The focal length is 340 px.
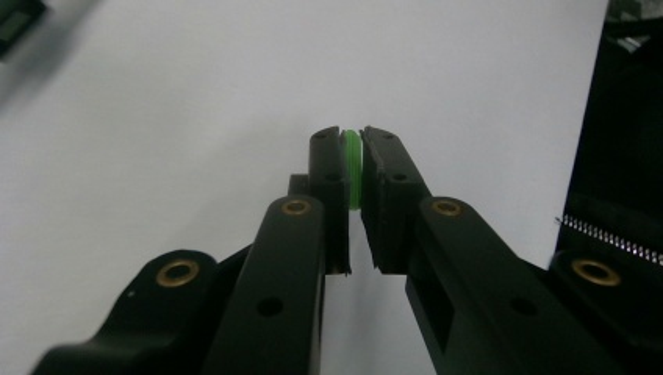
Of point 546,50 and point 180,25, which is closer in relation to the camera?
point 180,25

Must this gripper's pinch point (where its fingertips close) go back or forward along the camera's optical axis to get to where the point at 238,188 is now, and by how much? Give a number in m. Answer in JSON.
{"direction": "forward", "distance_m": 0.020}

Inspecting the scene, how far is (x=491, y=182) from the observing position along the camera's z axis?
0.151m

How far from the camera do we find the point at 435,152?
5.88 inches

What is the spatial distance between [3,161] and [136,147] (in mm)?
41

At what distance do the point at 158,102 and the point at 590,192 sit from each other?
0.202 meters

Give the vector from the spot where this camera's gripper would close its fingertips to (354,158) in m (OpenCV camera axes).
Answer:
(0.003, -0.005, 0.003)

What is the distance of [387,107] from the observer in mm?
150

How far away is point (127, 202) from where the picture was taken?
0.119 meters

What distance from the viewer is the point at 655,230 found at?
16.2 centimetres

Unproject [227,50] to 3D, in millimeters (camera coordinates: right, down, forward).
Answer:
(-44, -58, 142)

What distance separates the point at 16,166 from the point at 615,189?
25.9cm

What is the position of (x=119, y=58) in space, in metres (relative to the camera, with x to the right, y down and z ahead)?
(-0.083, -0.051, 0.132)

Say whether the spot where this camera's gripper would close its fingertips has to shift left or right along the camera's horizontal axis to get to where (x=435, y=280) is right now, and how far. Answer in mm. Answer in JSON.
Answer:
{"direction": "right", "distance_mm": 19}

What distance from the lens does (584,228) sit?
6.19 inches

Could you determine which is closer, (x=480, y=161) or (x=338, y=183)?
(x=338, y=183)

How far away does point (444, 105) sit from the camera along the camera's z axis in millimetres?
157

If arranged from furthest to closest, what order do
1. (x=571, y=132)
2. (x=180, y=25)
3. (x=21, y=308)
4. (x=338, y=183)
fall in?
(x=571, y=132) > (x=180, y=25) > (x=21, y=308) > (x=338, y=183)

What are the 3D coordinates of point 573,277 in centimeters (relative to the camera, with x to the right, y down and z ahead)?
(4.4, 1.6, 6.1)

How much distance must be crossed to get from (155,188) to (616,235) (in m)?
0.204

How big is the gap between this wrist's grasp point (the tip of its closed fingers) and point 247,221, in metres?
0.043

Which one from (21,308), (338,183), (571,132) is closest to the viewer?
(338,183)

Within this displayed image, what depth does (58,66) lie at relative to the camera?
0.417 feet

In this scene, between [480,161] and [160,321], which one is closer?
[160,321]

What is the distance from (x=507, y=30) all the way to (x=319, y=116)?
0.382 ft

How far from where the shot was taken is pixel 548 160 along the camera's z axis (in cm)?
16.1

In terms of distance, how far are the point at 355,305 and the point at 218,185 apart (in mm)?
68
